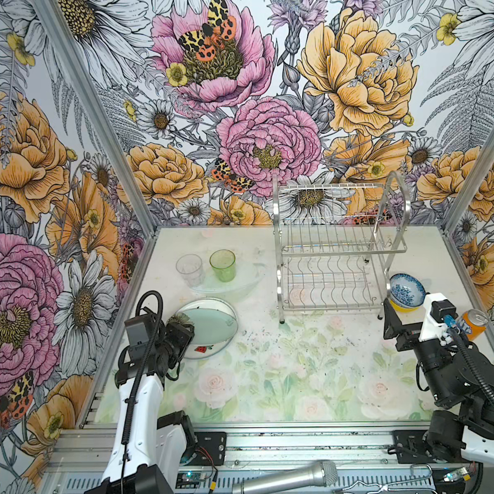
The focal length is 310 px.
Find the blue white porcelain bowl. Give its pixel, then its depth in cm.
(405, 290), 100.6 cm
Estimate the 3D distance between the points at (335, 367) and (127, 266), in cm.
79.4
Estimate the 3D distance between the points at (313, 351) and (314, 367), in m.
0.048
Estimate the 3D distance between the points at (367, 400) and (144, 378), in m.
0.566
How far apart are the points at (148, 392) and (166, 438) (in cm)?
13.9
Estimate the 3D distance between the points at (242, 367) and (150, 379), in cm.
36.5
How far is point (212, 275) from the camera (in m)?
1.066
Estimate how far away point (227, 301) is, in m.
1.005
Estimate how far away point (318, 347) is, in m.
0.925
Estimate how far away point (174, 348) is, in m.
0.727
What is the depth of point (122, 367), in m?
0.592
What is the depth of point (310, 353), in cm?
91.6
